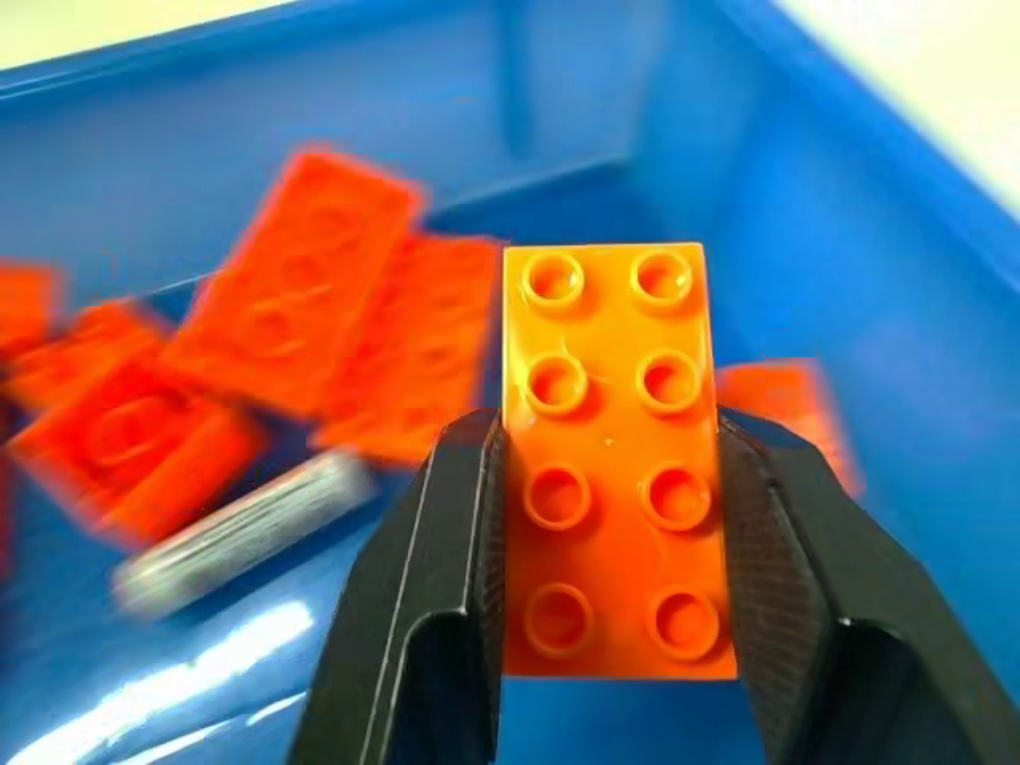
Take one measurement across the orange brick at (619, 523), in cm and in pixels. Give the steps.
True size ≈ 6.0 cm
Edges: (616, 243), (621, 677)
Size in the image = √((621 - 616)² + (677 - 243)²) = 434 px
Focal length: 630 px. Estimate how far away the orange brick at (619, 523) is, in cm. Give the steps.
Depth = focal length × true size / size in the image = 630 × 6.0 / 434 = 8.7 cm
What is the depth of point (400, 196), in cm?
15.2
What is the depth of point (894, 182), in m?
0.10
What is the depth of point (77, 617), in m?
0.13
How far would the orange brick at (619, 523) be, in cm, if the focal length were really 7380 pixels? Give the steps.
Depth = focal length × true size / size in the image = 7380 × 6.0 / 434 = 102.0 cm
